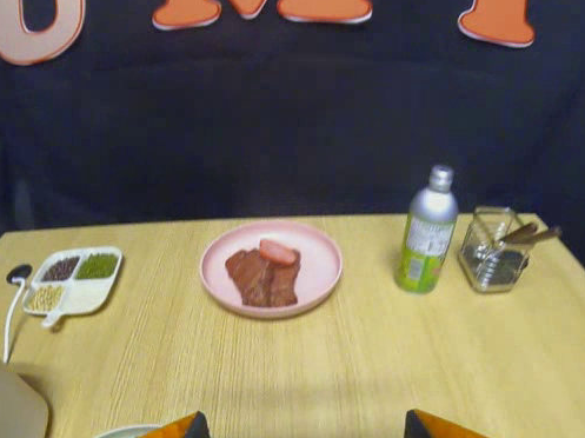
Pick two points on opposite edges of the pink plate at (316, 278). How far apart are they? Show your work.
Actual span ≈ 20.4 cm
Edges: (199, 269), (341, 269)
Apparent span = 341 - 199 = 142 px
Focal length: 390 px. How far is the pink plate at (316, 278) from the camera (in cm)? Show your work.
Depth = focal length * actual span / apparent span = 390 * 20.4 / 142 = 56.0 cm
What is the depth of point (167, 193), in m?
0.759
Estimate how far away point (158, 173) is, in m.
0.727
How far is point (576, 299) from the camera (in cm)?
49.5
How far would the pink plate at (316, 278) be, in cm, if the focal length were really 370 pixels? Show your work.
Depth = focal length * actual span / apparent span = 370 * 20.4 / 142 = 53.2 cm
